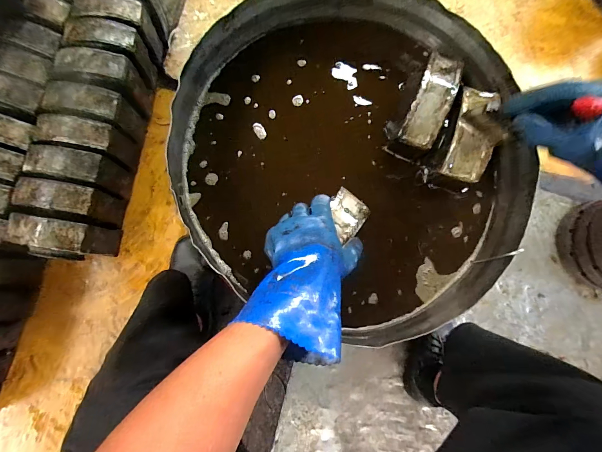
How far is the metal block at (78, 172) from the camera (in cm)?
72.8
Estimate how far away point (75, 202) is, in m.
0.682
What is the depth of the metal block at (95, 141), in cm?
72.6
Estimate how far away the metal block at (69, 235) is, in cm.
71.6
